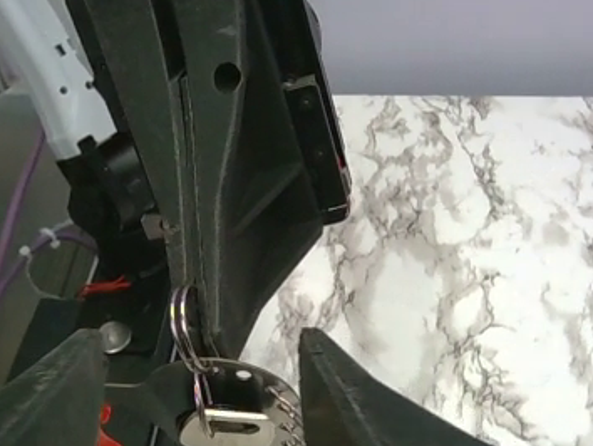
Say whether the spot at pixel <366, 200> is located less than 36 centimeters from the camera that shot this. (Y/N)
N
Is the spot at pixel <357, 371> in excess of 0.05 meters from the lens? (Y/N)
Y
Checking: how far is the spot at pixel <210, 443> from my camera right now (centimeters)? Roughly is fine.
17 centimeters
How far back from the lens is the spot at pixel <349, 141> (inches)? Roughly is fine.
27 inches
